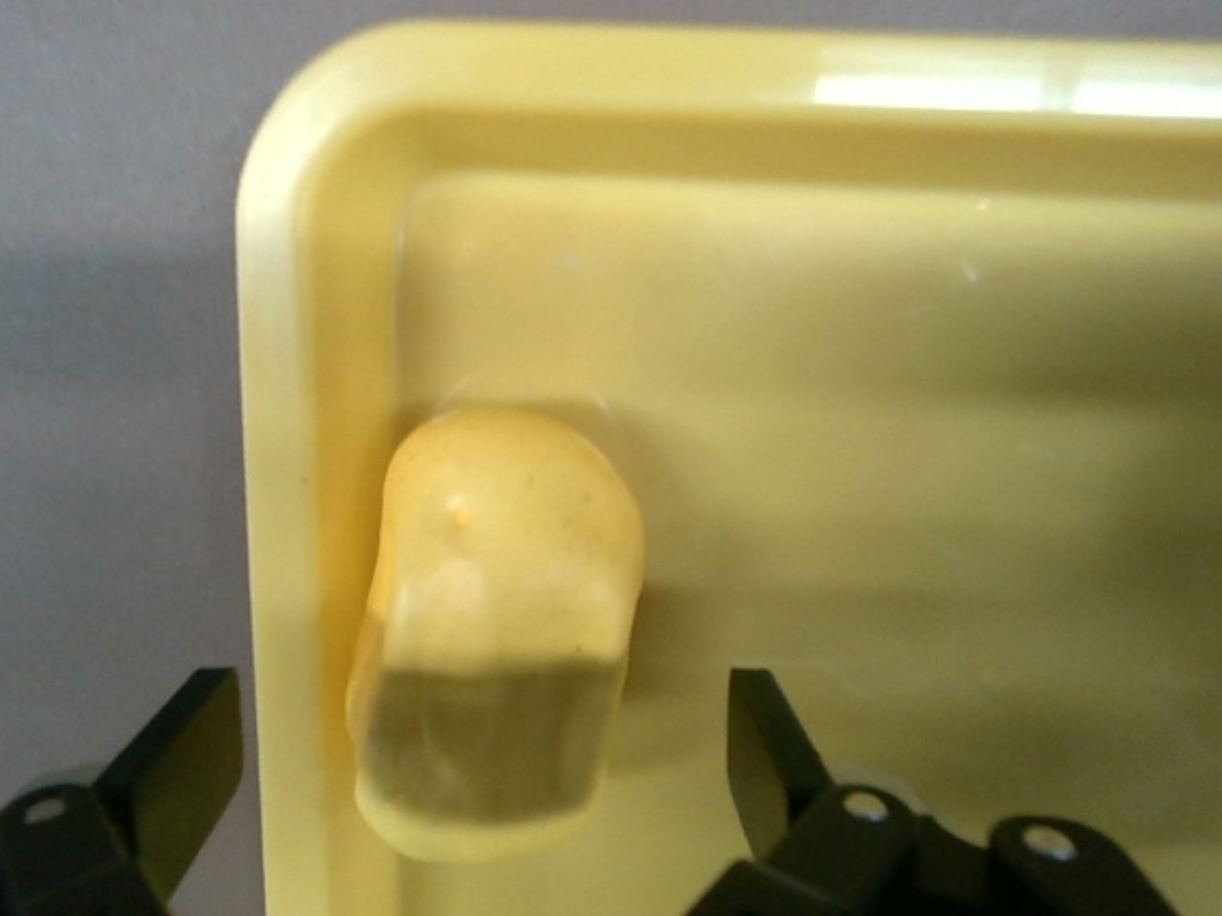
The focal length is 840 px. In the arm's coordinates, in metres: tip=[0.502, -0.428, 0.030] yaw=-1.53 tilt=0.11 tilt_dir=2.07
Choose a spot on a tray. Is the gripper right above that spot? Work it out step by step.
Tray: at (869, 296)
Spot straight below the gripper: (489, 715)
Error right in the image: about 0.079 m
Error up in the image: about 0.081 m
Image right, in the arm's axes = (cos(yaw), sin(yaw)) = (cos(-1.53), sin(-1.53)) = (0.041, -0.999)
Image up, in the arm's axes = (-sin(yaw), cos(yaw)) = (0.999, 0.041)
Move = error right * image right + error up * image up = 0.079 * (0.041, -0.999) + 0.081 * (0.999, 0.041) = (0.084, -0.076) m
New position = tip + move = (0.502, -0.428) + (0.084, -0.076) = (0.586, -0.504) m
Distance to move = sqrt(0.084^2 + (-0.076)^2) = 0.113 m
Lined up (within 0.02 m)? 0.113 >= 0.02, so no
